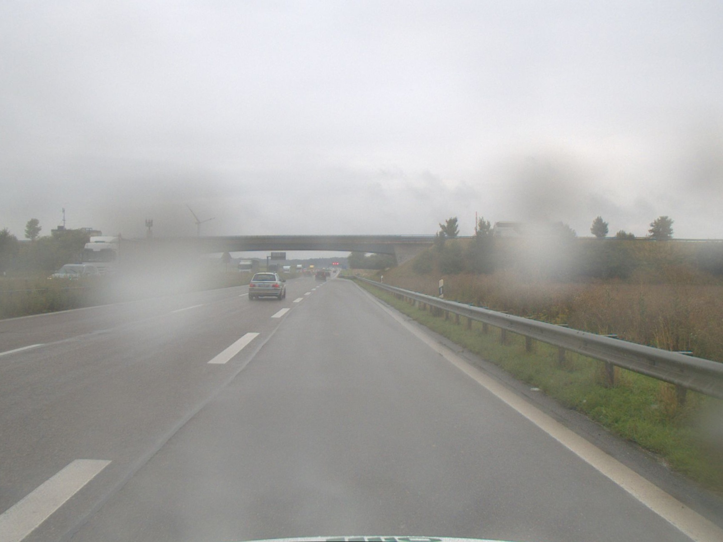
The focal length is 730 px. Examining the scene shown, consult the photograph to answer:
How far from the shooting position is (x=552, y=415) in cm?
806

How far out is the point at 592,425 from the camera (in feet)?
25.8

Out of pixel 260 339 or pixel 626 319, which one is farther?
pixel 626 319

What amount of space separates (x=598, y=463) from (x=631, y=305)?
12.3m

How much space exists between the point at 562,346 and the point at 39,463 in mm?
8660

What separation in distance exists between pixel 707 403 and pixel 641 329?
29.4ft

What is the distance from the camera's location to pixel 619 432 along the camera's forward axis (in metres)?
7.42

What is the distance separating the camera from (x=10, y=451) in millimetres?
5999

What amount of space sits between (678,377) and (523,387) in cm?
317

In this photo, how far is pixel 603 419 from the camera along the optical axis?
26.3 feet

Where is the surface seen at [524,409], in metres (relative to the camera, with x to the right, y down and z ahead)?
(1.88, 1.52, 8.44)

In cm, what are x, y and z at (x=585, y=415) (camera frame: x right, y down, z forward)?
(251, 155, 824)

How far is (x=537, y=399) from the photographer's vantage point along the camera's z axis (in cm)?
908

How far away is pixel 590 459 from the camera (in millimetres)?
6165

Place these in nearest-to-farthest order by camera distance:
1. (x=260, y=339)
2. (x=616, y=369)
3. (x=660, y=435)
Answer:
(x=660, y=435) → (x=616, y=369) → (x=260, y=339)

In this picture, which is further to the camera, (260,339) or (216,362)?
(260,339)

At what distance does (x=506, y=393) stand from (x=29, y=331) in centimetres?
1244

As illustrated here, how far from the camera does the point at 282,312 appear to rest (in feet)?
89.0

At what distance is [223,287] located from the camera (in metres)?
63.1

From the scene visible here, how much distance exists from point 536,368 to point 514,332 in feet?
15.7

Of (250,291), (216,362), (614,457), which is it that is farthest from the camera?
(250,291)

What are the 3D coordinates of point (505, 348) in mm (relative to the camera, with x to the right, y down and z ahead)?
(2847, 1458, 14496)

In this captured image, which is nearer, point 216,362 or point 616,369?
point 616,369
